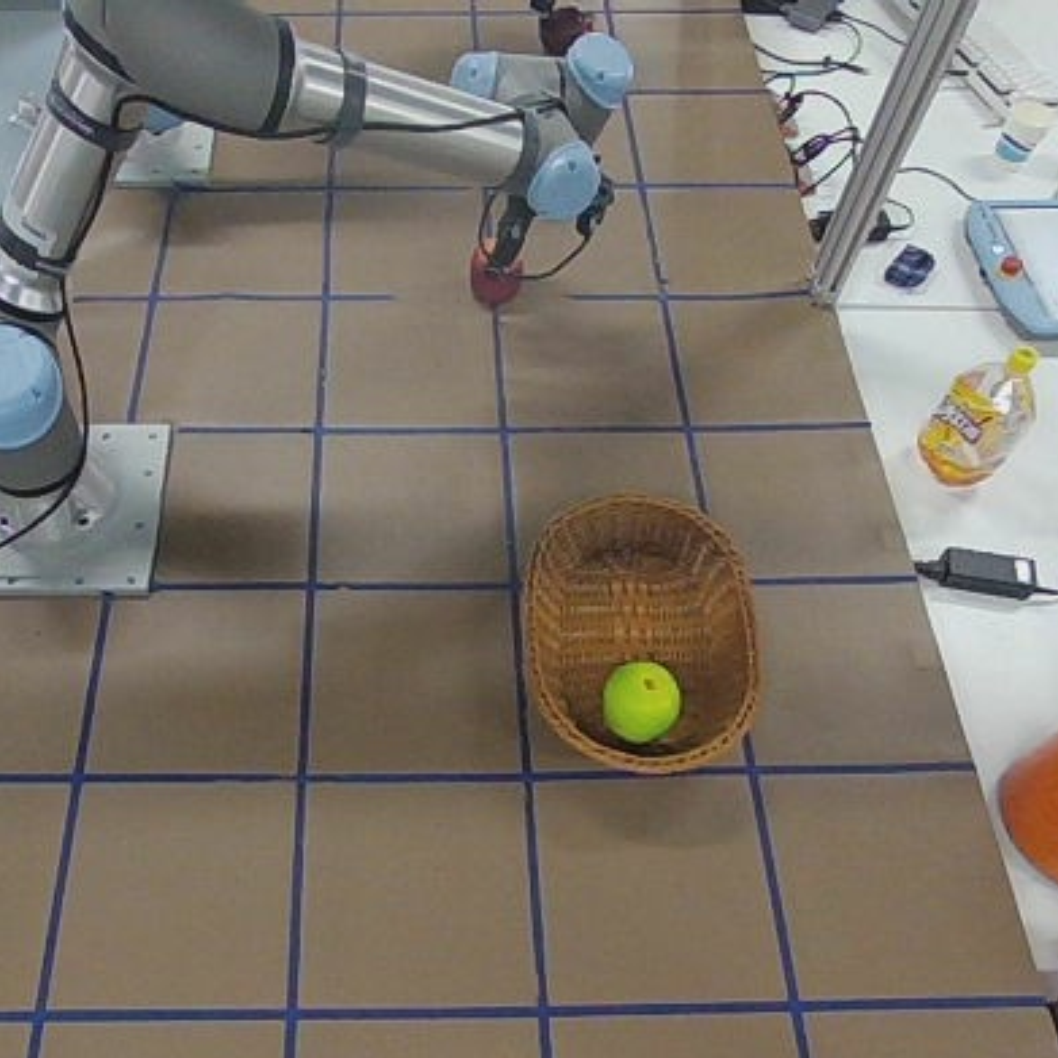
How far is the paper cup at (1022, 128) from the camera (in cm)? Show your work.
Real size ≈ 10.6 cm
Edge pixels: (1007, 157), (1036, 99)
Size in pixels = √((1036 - 1007)² + (157 - 99)²) = 65 px
Focal length ≈ 1000 px
Distance from the camera = focal length · real size / size in pixels = 1000 · 10.6 / 65 = 163.1 cm
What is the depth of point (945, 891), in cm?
99.6
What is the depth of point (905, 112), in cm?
116.2
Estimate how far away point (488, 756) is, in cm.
107.5
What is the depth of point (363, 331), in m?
1.389
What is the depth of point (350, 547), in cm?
120.8
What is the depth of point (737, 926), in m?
0.980
